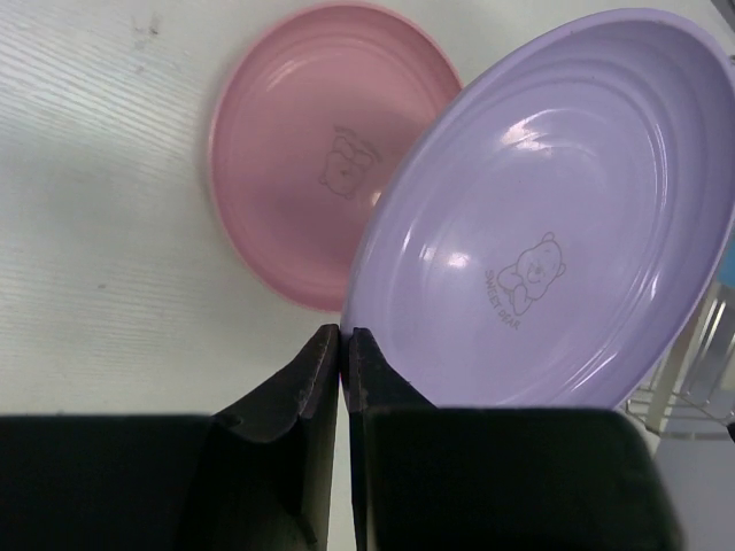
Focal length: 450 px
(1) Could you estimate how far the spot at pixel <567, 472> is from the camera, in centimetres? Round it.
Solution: Roughly 3 centimetres from the viewpoint.
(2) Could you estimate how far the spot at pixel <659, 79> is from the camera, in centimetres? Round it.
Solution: Roughly 16 centimetres from the viewpoint.
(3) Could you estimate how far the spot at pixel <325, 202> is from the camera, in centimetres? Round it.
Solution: Roughly 31 centimetres from the viewpoint.
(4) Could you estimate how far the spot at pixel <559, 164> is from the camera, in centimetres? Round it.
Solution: Roughly 17 centimetres from the viewpoint.
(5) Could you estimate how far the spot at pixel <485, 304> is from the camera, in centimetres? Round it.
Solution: Roughly 18 centimetres from the viewpoint.
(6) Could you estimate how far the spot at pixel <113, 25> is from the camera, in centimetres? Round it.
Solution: Roughly 23 centimetres from the viewpoint.
